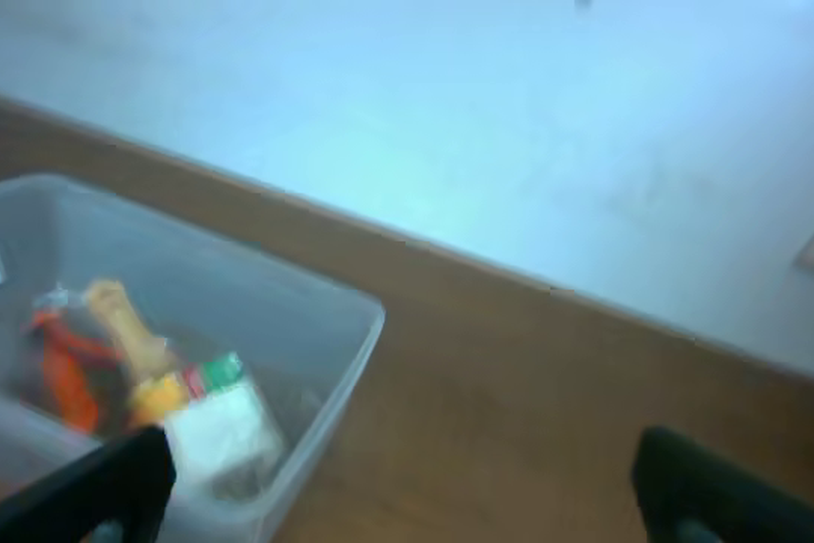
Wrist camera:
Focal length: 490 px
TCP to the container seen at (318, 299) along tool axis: 25 cm.
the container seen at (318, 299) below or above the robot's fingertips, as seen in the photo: Above.
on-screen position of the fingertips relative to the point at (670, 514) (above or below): Above.
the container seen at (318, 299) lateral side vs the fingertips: Left.
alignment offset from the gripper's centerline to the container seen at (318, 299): Left: 6 cm, then down: 10 cm.
